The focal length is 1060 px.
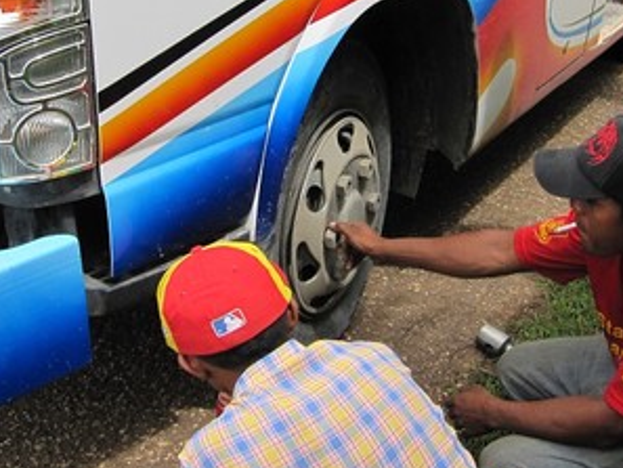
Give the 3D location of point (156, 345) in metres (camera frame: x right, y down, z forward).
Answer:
(-0.44, 0.31, 3.04)

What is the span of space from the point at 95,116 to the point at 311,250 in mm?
898

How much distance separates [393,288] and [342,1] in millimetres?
1193

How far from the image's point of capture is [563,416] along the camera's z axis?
87.1 inches

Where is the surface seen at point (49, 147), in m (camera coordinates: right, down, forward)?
(-0.48, -0.16, 1.95)

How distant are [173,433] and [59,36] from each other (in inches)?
46.9

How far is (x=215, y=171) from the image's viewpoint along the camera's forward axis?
7.54 ft

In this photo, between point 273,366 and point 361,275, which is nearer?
point 273,366

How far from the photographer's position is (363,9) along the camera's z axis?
2543 millimetres

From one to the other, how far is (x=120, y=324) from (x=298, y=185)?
2.61ft

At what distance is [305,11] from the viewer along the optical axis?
7.98 feet

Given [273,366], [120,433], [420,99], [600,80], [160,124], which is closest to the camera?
[273,366]

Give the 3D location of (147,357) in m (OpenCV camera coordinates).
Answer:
(-0.46, 0.34, 2.99)

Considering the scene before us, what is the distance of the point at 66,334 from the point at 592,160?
3.39ft

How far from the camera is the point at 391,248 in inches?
102

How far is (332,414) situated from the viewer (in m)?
1.47

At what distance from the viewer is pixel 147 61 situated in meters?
2.05

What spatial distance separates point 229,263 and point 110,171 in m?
0.50

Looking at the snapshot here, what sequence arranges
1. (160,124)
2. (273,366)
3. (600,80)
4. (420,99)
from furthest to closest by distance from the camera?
(600,80)
(420,99)
(160,124)
(273,366)

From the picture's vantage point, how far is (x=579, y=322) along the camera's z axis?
3156 mm

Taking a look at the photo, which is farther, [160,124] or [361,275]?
[361,275]

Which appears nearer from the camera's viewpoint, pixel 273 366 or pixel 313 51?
pixel 273 366

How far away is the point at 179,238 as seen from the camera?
7.55 ft
